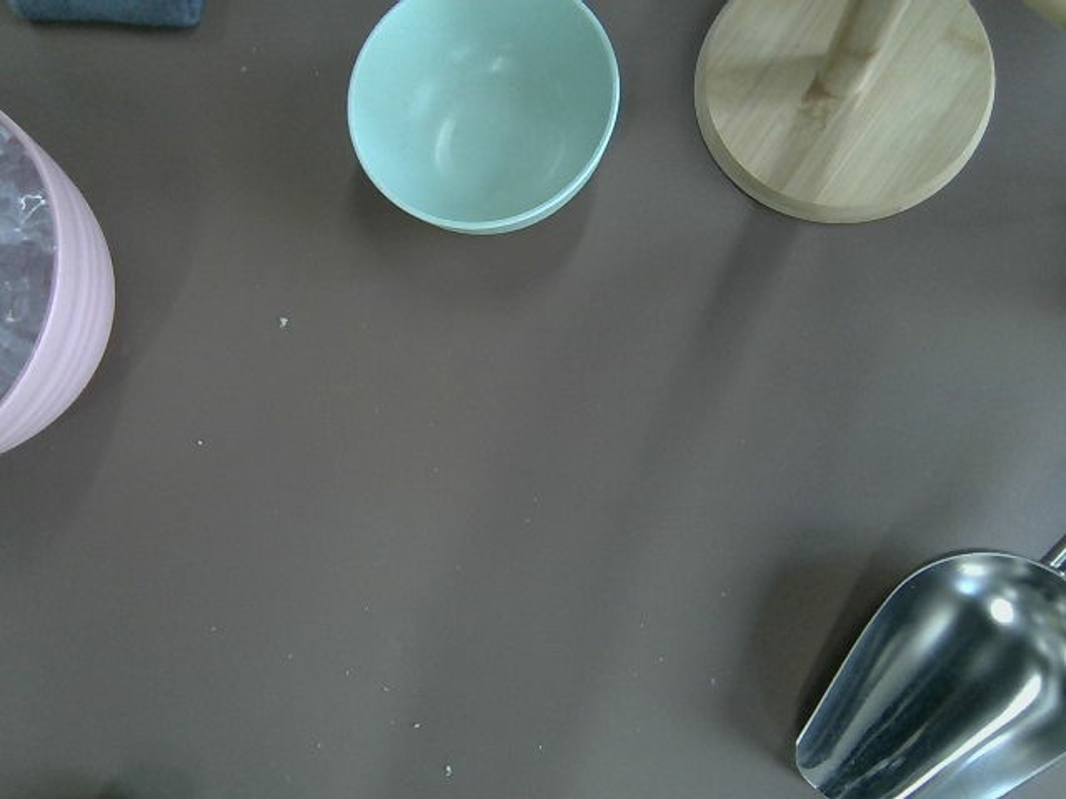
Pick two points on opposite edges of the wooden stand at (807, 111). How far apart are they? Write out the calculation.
Real span ~ 14.6 cm
Opposite edges: (697, 111), (990, 111)
Span in the image = 990 - 697 = 293 px
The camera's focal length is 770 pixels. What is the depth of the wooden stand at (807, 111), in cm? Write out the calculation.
Depth = focal length * real span / span in the image = 770 * 14.6 / 293 = 38.4 cm
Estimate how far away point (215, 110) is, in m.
0.454
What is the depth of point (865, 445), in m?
0.385
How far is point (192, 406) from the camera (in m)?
0.433
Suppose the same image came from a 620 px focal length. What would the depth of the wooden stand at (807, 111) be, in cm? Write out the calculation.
Depth = focal length * real span / span in the image = 620 * 14.6 / 293 = 30.9 cm
